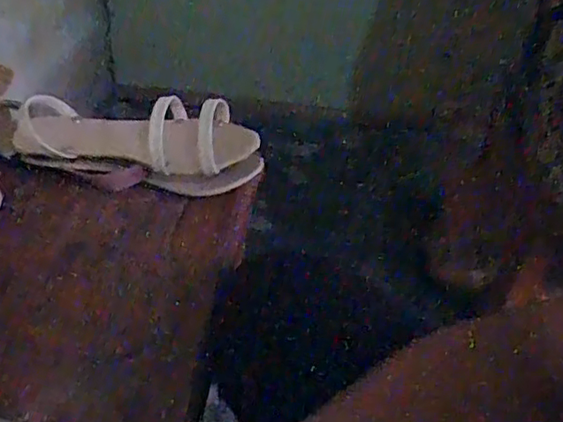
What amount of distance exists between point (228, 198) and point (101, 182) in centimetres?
11.9

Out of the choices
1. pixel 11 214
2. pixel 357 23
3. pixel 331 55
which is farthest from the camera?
pixel 11 214

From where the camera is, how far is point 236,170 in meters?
0.55

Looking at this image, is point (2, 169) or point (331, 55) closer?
point (331, 55)

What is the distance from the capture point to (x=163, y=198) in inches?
21.54

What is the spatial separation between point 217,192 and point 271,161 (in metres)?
0.06

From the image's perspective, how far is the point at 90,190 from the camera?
0.55 metres

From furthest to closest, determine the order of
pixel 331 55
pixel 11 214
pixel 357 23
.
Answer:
pixel 11 214 > pixel 331 55 > pixel 357 23

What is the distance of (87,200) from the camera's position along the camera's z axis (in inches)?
21.52

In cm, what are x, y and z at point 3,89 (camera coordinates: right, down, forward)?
(-25.2, -11.0, 52.9)

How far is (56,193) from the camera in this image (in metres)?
0.54

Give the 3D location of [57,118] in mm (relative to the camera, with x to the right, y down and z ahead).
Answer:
(-215, -88, 561)

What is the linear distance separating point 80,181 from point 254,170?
16.2 centimetres

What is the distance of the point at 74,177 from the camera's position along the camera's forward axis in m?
0.55

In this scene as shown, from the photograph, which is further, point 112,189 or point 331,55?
point 112,189

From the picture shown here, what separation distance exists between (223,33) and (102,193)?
201mm

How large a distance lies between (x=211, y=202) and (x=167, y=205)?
4.1 centimetres

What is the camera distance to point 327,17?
0.37 m

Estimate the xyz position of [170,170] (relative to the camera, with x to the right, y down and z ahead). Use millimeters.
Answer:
(-101, -37, 537)

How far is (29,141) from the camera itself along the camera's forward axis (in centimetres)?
52.9

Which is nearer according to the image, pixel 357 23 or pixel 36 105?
pixel 357 23

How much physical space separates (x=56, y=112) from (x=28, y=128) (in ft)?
0.13

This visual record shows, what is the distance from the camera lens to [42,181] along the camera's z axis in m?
0.54
